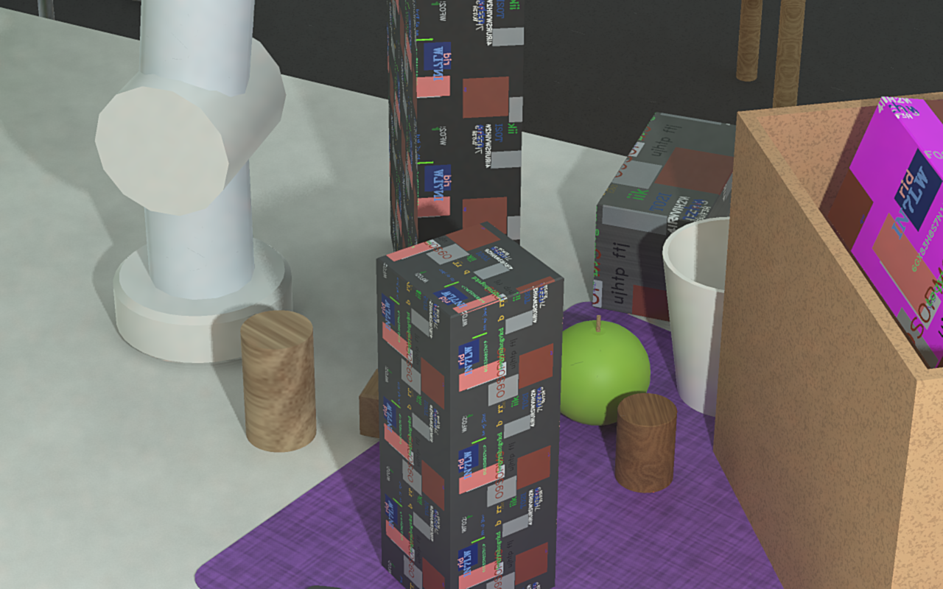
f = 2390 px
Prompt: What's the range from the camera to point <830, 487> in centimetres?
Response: ~118 cm

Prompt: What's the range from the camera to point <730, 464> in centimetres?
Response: ~134 cm

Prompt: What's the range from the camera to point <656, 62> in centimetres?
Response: ~329 cm

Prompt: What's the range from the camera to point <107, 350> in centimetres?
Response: ~147 cm

